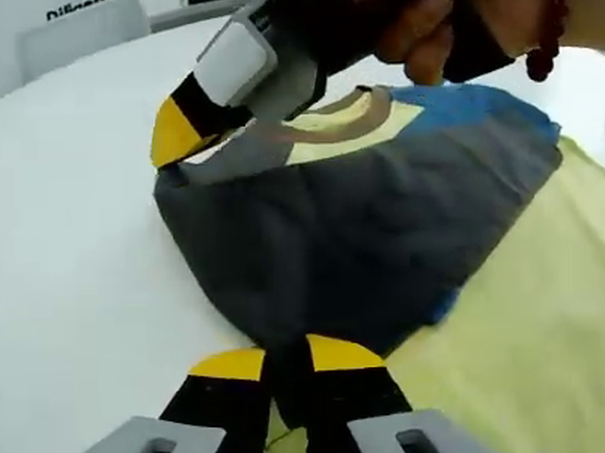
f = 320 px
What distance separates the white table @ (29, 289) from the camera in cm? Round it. About 14cm from the camera.
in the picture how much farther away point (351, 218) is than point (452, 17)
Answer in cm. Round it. 7cm farther.
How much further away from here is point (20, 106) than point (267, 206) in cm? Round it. 23cm farther.
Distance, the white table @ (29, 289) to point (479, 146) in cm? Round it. Just about 33cm.
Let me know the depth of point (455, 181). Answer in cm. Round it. 19cm or so.
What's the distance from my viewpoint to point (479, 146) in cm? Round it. Roughly 22cm.
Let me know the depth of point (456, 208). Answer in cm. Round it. Estimated at 17cm.
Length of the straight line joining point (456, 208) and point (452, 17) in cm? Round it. Straight line: 11cm.
